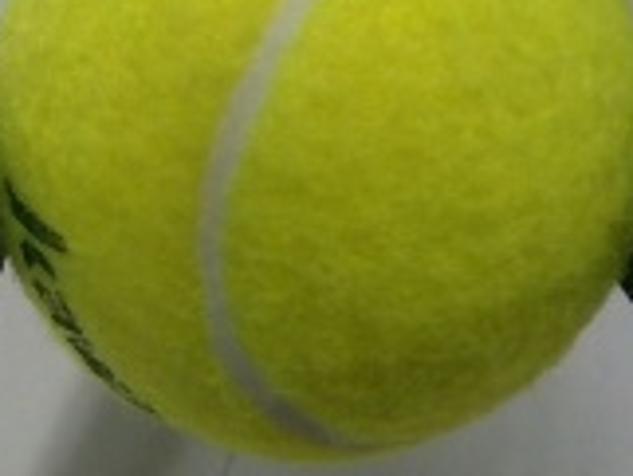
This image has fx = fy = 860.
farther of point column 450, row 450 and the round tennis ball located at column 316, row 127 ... point column 450, row 450
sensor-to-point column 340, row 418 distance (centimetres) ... 7
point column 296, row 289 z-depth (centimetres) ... 6
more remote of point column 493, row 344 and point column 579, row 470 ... point column 579, row 470
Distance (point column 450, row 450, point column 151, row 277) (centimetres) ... 11
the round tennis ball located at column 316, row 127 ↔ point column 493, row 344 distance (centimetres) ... 2
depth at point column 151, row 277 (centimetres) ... 6
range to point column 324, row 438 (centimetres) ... 7
